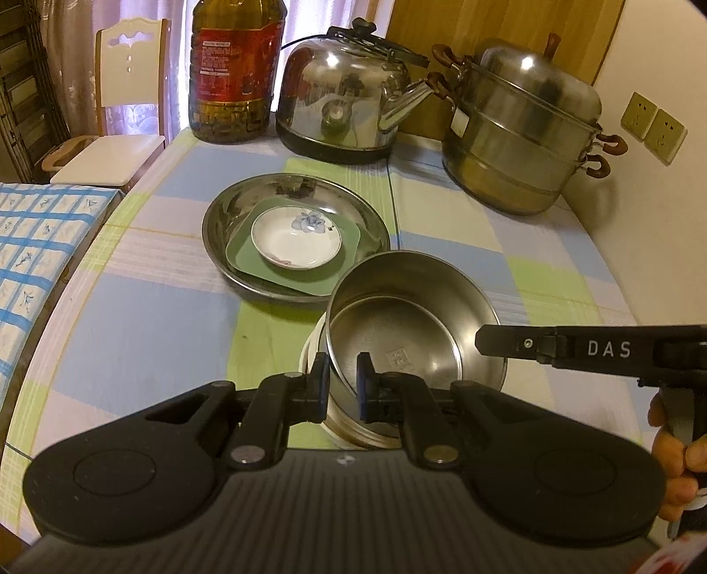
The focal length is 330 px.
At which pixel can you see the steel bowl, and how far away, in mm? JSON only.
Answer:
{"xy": [411, 340], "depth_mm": 212}

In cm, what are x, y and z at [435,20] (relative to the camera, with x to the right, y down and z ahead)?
(17.4, -50.9, 47.7)

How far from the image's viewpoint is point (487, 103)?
435 mm

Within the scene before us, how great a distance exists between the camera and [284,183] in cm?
40.7

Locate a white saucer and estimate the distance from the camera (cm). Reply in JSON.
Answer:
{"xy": [296, 239], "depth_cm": 38.8}

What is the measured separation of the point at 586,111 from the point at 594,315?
33.3cm

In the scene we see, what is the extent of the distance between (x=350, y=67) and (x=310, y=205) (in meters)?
0.241

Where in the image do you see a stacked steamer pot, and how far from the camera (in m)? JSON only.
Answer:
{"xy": [522, 146], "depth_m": 0.436}

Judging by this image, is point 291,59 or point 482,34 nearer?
point 291,59

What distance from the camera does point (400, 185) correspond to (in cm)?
52.2

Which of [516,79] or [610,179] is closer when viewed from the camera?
[516,79]

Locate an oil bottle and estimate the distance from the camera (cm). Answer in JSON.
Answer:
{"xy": [234, 66], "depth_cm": 40.8}

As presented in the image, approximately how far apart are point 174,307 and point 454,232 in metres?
0.384

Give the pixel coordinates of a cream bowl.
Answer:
(309, 349)

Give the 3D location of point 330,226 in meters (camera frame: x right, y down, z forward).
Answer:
(-0.019, -0.066, 0.395)

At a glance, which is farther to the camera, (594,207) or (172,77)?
(172,77)

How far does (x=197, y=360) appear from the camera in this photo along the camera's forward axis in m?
0.269

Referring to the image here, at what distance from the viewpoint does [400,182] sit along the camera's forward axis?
52.8 cm

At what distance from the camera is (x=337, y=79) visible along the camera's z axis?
0.444 m

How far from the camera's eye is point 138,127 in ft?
4.525

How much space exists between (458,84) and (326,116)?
0.793ft

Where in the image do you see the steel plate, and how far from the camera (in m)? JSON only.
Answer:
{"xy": [221, 221], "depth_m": 0.353}

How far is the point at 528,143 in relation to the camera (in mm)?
429
